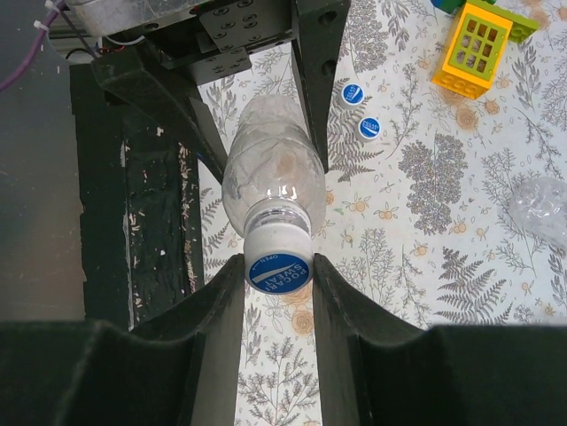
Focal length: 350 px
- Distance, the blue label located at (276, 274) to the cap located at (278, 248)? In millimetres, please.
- 12 millimetres
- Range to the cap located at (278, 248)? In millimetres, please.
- 135 millimetres
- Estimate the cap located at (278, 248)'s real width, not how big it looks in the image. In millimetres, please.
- 27 millimetres
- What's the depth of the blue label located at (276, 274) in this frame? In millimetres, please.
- 141 millimetres
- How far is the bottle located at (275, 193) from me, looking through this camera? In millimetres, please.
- 168 millimetres
